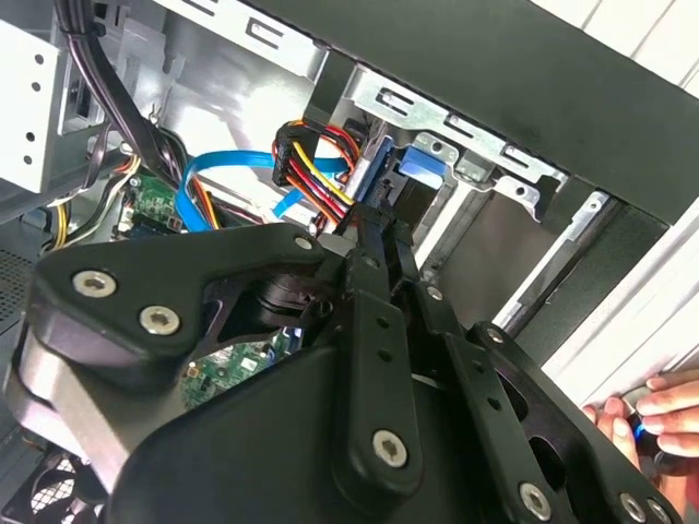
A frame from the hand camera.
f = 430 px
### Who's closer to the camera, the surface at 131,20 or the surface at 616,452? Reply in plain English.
In the comparison between the surface at 131,20 and the surface at 616,452, the closer to the camera is the surface at 616,452.

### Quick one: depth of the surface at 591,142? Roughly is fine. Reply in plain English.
The range from the camera to the surface at 591,142 is 139 mm.

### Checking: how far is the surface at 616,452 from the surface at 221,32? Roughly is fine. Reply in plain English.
Going straight from the surface at 616,452 to the surface at 221,32 covers 160 mm.

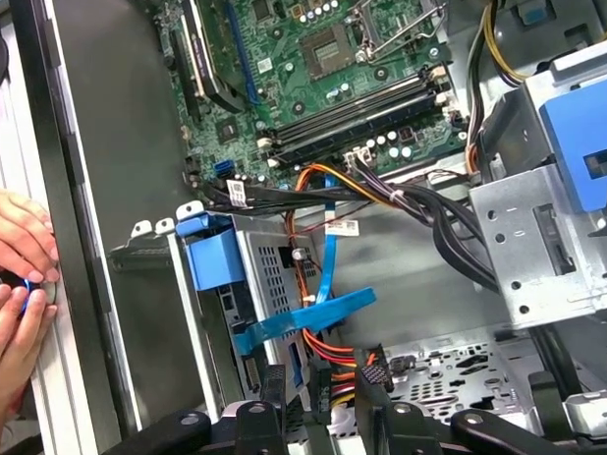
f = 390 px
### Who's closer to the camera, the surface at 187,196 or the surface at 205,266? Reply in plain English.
In the comparison between the surface at 187,196 and the surface at 205,266, the closer to the camera is the surface at 205,266.

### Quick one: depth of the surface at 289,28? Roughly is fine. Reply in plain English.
The range from the camera to the surface at 289,28 is 355 mm.

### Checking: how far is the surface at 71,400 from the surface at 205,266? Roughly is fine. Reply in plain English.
Going straight from the surface at 71,400 to the surface at 205,266 covers 361 mm.

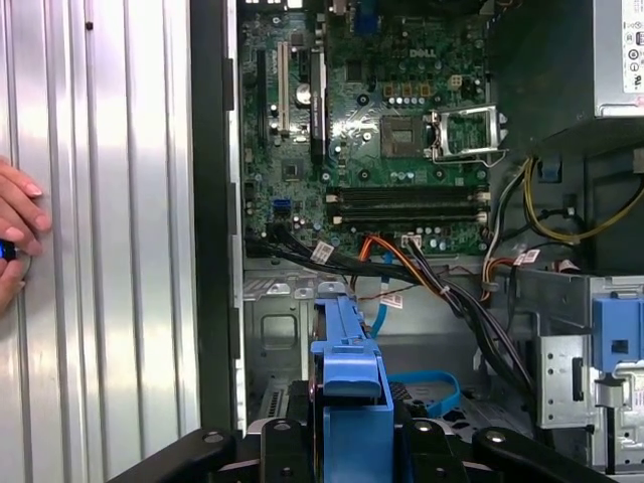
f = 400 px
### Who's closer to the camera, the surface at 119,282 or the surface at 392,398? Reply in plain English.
In the comparison between the surface at 119,282 and the surface at 392,398, the closer to the camera is the surface at 392,398.

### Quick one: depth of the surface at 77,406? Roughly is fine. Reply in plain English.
The range from the camera to the surface at 77,406 is 411 mm.

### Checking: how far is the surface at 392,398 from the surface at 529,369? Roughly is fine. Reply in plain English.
Going straight from the surface at 392,398 to the surface at 529,369 covers 209 mm.

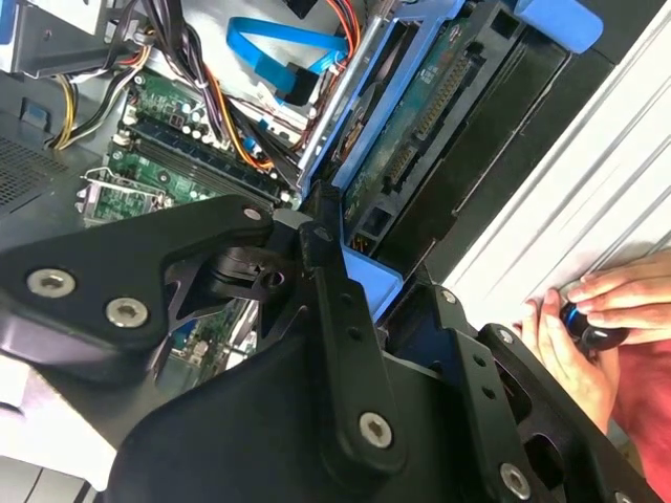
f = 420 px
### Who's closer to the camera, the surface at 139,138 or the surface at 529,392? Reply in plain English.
In the comparison between the surface at 139,138 and the surface at 529,392, the closer to the camera is the surface at 529,392.

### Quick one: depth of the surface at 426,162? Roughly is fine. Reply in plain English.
The range from the camera to the surface at 426,162 is 123 mm.

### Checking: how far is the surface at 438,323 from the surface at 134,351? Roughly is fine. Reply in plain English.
Going straight from the surface at 438,323 to the surface at 134,351 covers 77 mm.

